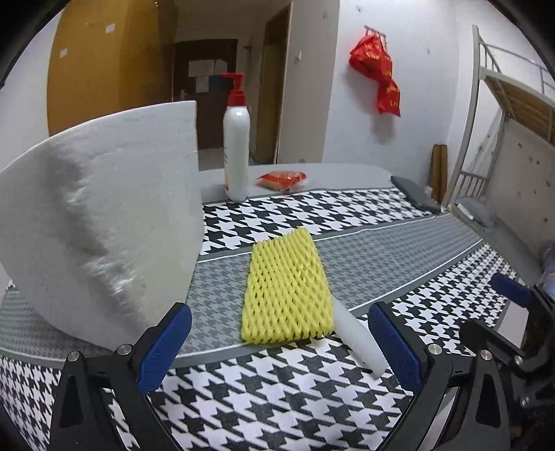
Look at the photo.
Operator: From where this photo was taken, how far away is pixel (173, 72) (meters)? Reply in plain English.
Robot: The distance from the camera to pixel (173, 72) is 2.30 m.
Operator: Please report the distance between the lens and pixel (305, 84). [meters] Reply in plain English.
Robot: Pixel (305, 84) is at a depth of 1.29 m.
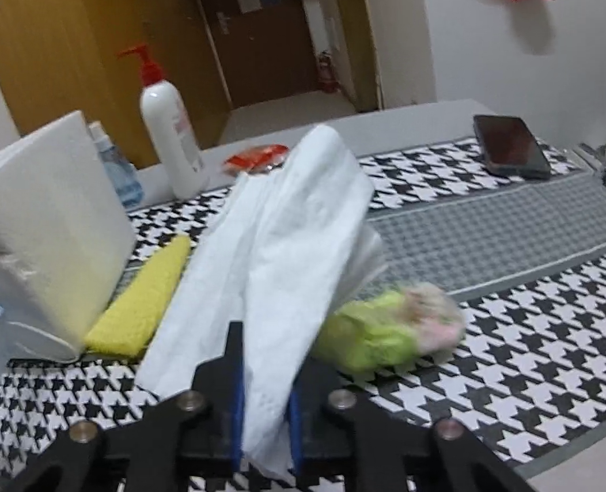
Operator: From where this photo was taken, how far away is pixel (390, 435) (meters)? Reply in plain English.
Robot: The distance from the camera to pixel (390, 435) is 0.07 m.
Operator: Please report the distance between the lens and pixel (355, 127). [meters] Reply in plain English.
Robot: Pixel (355, 127) is at a depth of 0.49 m.
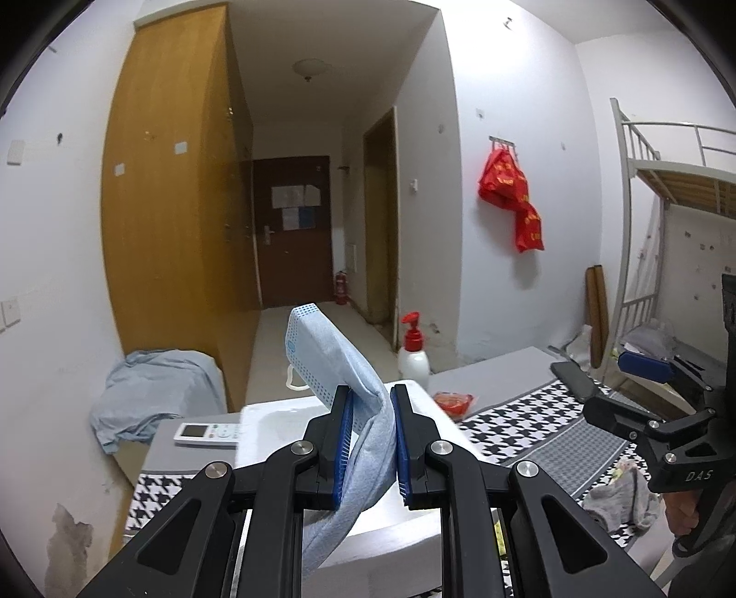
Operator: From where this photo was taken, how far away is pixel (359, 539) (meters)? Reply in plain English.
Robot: The distance from the camera to pixel (359, 539) is 0.12 m.
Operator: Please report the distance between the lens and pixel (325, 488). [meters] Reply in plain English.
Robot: Pixel (325, 488) is at a depth of 0.06 m.
